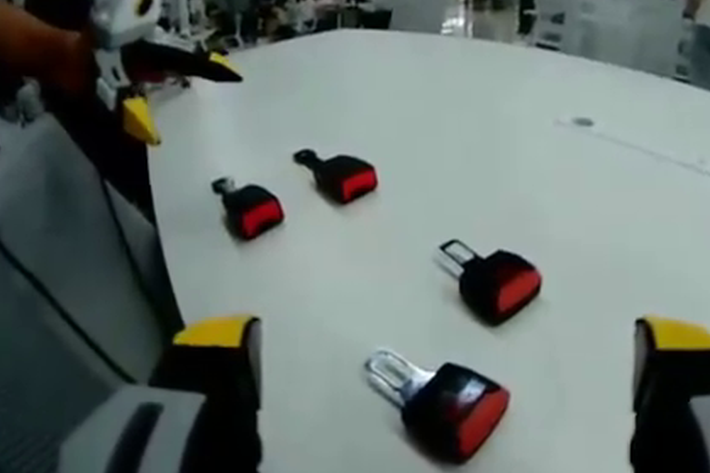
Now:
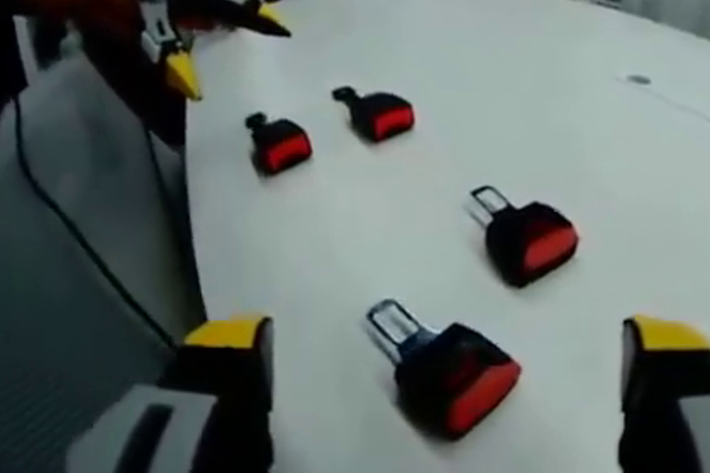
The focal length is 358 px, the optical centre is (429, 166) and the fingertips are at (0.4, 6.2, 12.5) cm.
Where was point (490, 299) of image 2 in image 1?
[470, 340]
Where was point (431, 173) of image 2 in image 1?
[398, 231]
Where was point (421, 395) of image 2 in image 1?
[428, 428]
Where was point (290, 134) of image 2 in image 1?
[261, 200]
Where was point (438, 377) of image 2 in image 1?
[440, 409]
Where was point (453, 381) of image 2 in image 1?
[455, 411]
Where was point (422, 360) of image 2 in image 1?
[423, 398]
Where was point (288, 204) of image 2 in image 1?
[267, 268]
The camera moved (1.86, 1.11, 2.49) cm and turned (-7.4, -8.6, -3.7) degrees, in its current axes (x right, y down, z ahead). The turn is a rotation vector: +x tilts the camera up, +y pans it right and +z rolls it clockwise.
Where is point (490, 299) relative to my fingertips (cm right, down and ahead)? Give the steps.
Match in image 1: (470, 340)
Lens distortion: significant, but it mostly cancels in the depth
Corrected for the turn = (470, 340) rotated by (7.4, 8.6, 3.7) degrees = (512, 293)
Shift in x = 512 - 490 = 22 px
Pixels from centre = 512 - 429 = 83 px
Depth = (focal length × move right - pixels from centre × move ahead) / shift = (358 × 1.86 - 83 × 2.49) / 22 = (665.88 - 206.67) / 22 = 459.21 / 22 = 20.9 cm
Right of the camera ≈ 3.8 cm
Down from the camera ≈ 8.2 cm
From the fingertips = (right, down, depth) - fingertips = (3.8, 8.2, 20.9) - (0.4, 6.2, 12.5) = (3.4, 2.0, 8.4) cm
Between the fingers? no
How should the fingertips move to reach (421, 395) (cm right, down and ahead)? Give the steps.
Match in image 1: (428, 428)
Lens distortion: too large to triangulate
Depth by eye ≈ 14.3 cm
Right of the camera ≈ -0.4 cm
Down from the camera ≈ 10.8 cm
From the fingertips = (right, down, depth) - fingertips = (-0.4, 10.8, 14.3) - (0.4, 6.2, 12.5) = (-0.8, 4.6, 1.8) cm
Between the fingers? no
